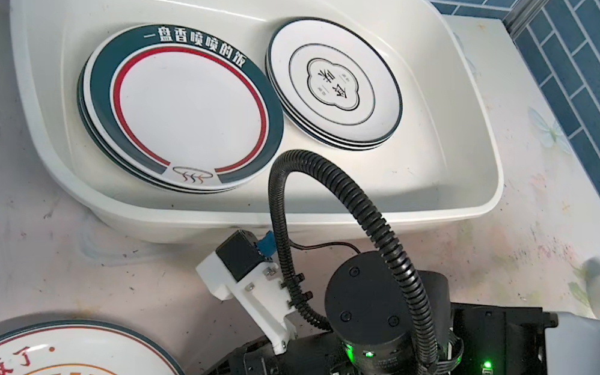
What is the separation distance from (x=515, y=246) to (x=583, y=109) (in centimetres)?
41.4

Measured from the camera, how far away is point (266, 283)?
306mm

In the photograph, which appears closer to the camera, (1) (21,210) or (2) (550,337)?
(2) (550,337)

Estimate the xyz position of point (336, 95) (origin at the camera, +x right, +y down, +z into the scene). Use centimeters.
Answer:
(5.0, -10.5, 54.5)

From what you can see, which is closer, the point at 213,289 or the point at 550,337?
the point at 550,337

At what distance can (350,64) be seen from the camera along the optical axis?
0.579m

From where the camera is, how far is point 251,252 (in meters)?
0.311

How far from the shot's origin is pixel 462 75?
1.793 ft

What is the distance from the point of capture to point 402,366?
0.714ft

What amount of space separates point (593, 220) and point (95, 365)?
75.9cm

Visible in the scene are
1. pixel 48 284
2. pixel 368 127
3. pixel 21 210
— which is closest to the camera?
pixel 48 284

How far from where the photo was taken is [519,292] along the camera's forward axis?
1.677 feet

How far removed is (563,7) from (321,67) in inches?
23.13

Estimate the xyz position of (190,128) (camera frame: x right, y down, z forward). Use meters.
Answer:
(-0.104, -0.049, 0.443)

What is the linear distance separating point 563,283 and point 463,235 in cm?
19.6

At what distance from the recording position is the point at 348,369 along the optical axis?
0.809 ft

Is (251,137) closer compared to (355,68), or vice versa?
(251,137)

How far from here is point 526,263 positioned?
21.37 inches

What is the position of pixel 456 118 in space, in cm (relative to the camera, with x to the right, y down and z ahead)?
(21.3, -8.6, 54.6)

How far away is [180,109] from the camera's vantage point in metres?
0.450

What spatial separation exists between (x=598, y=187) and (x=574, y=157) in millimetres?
108

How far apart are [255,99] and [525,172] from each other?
46.0 cm

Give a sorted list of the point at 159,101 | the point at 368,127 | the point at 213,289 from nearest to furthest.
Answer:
1. the point at 213,289
2. the point at 159,101
3. the point at 368,127
